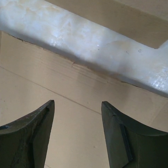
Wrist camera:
Question: whats closer to the camera the spot at pixel [116, 141] or the spot at pixel [55, 104]
Answer: The spot at pixel [116, 141].

Question: Estimate the distance between the camera and the spot at pixel [117, 78]. Answer in cm. Round it.
Answer: 19 cm.

Question: Give me the range from the camera to the spot at pixel [93, 65]. Answer in cm. Round it.
Answer: 19 cm.

Question: How far back is the spot at pixel [23, 55] relative to the spot at pixel [130, 152], as seen by the camera (cm)? Round it.
Answer: 14 cm.

Question: What's the depth of the spot at pixel [147, 79] in this frame (cm)? Round it.
Answer: 18 cm.

Question: How far is the spot at pixel [117, 78] to the spot at pixel [23, 55] (cm)? Round it.
Answer: 14 cm.

Question: If I drew a straight line from the spot at pixel [147, 79] to the spot at pixel [116, 141], how long would it be (cm)? Round it.
Answer: 12 cm.

